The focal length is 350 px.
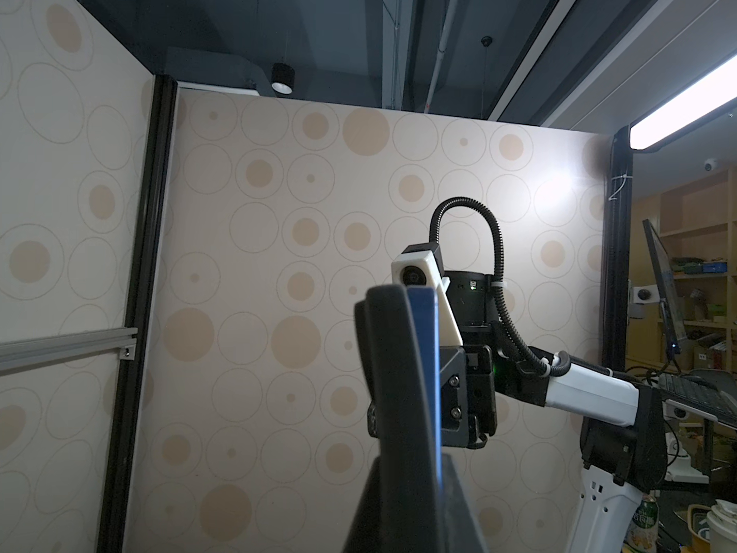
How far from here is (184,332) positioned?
78.8 centimetres

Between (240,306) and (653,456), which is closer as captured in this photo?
(653,456)

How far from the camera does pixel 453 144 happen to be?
0.774m

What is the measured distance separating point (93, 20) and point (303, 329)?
615 mm

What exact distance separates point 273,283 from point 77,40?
48.0 cm

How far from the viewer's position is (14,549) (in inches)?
23.33

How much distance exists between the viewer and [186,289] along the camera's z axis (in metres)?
0.794

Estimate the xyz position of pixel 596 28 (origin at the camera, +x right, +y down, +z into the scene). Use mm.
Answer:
(1691, -1720, 2359)

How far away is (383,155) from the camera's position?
2.561 ft

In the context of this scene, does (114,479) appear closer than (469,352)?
No

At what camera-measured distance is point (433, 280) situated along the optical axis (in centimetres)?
26.6

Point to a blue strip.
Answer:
(429,373)

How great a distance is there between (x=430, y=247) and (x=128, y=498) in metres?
0.844

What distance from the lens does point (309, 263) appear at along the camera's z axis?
781mm

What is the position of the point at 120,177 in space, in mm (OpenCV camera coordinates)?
(-467, -179, 728)

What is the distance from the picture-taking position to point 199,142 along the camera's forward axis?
0.809 metres

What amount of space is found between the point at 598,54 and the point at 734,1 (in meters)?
0.760

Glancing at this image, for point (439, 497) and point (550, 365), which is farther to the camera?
point (550, 365)
